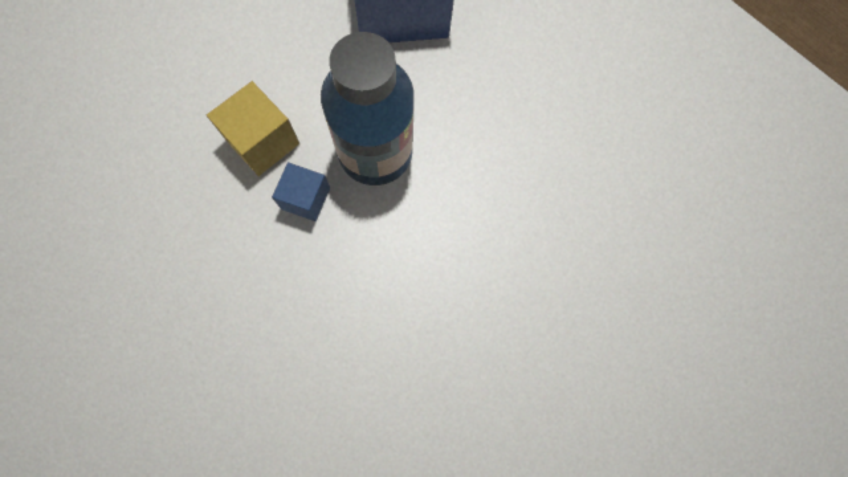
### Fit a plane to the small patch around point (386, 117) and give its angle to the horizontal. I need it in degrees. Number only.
61

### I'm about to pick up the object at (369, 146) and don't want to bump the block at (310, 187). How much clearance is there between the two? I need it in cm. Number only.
1.4

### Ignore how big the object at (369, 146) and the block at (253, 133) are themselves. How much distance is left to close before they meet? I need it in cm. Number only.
2.4

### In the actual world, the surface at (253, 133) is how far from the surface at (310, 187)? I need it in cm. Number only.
4.4

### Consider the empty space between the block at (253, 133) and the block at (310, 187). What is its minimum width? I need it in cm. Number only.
1.5

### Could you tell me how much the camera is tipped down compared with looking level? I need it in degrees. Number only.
76

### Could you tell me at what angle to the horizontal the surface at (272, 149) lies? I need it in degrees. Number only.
90

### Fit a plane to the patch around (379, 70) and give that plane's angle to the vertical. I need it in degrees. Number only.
90

